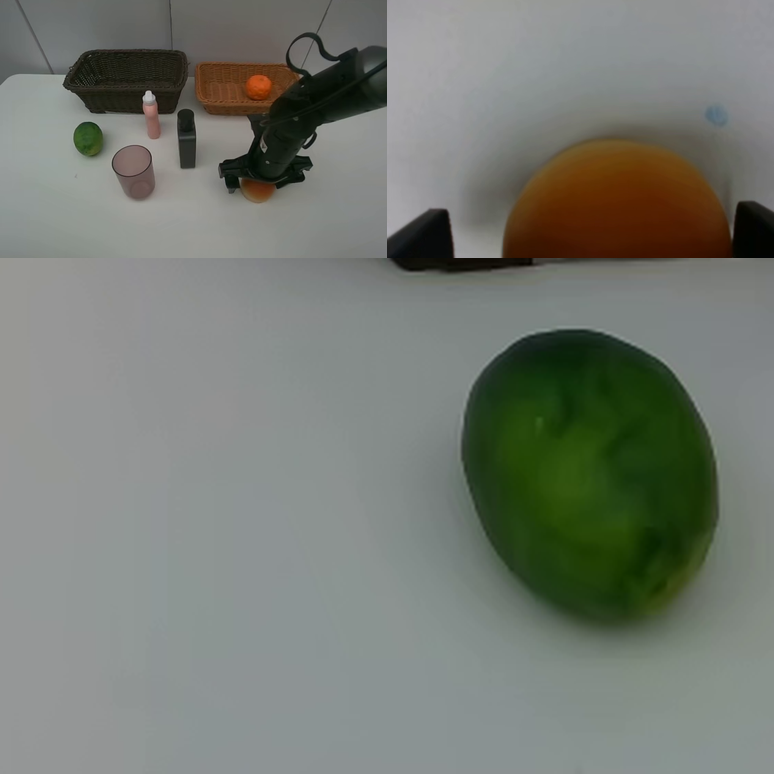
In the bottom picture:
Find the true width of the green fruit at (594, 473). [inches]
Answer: around 2.5 in
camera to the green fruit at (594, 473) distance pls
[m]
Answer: around 0.420 m
